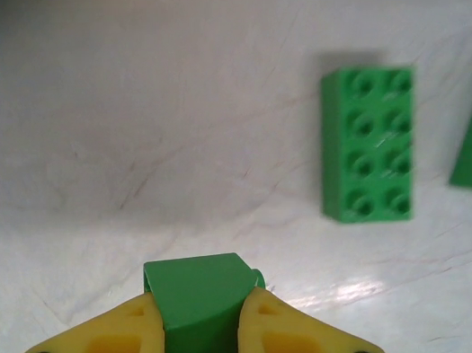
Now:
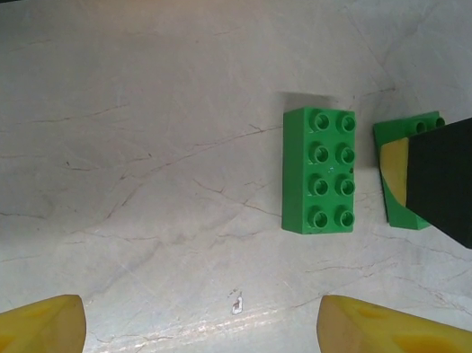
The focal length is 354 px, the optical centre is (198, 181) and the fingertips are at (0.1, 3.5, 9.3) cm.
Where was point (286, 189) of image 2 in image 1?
[327, 169]
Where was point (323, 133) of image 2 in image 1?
[365, 100]
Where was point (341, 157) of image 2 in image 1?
[392, 127]
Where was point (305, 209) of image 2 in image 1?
[343, 195]
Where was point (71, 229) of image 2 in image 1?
[85, 221]
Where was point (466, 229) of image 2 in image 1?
out of view
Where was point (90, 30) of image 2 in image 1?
[87, 10]
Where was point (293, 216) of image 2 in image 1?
[334, 200]
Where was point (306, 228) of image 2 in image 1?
[345, 217]
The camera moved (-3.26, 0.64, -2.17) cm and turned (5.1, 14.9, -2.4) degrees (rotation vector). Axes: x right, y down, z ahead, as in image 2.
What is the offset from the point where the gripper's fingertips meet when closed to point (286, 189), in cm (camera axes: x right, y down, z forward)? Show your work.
In image 1: (327, 169)
Lens distortion: small
With the camera's turn undone = (327, 169) rotated by (-5.1, -14.9, 2.4) degrees = (230, 204)
Parallax in x = 230 - 286 = -56 px
Pixels from centre = 230 - 198 = 32 px
Depth = (focal length × move right - pixels from centre × move ahead) / parallax = (354 × (-3.26) - 32 × (-2.17)) / (-56) = (-1154.04 - (-69.44)) / (-56) = -1084.6 / (-56) = 19.4 cm
Right of the camera = (x - centre x) × depth / focal length = (286 - 198) × 19.4 / 354 = 4.8 cm
Down from the camera = (y - centre y) × depth / focal length = (189 - 181) × 19.4 / 354 = 0.4 cm
From the fingertips = (right, down, depth) - fingertips = (4.8, 0.4, 19.4) - (0.1, 3.5, 9.3) = (4.7, -3.1, 10.1) cm
Between the fingers? no
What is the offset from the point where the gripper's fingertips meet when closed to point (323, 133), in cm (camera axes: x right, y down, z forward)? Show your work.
In image 1: (365, 100)
Lens distortion: small
With the camera's turn undone = (365, 100) rotated by (-5.1, -14.9, 2.4) degrees = (263, 142)
Parallax in x = 263 - 323 = -60 px
Pixels from centre = 263 - 198 = 65 px
Depth = (focal length × move right - pixels from centre × move ahead) / parallax = (354 × (-3.26) - 65 × (-2.17)) / (-60) = (-1154.04 - (-141.05)) / (-60) = -1012.99 / (-60) = 16.9 cm
Right of the camera = (x - centre x) × depth / focal length = (323 - 198) × 16.9 / 354 = 6.0 cm
Down from the camera = (y - centre y) × depth / focal length = (133 - 181) × 16.9 / 354 = -2.3 cm
From the fingertips = (right, down, depth) - fingertips = (6.0, -2.3, 16.9) - (0.1, 3.5, 9.3) = (5.9, -5.8, 7.6) cm
Between the fingers? no
